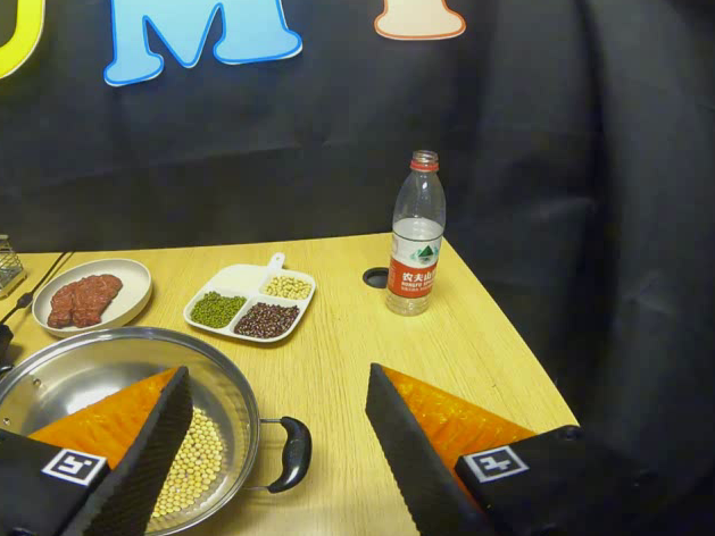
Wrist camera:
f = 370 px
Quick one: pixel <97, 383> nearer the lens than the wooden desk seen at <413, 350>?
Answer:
yes
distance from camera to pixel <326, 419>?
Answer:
about 339 millimeters
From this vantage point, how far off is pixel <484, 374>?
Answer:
about 383 millimeters
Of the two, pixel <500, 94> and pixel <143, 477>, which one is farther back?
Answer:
pixel <500, 94>
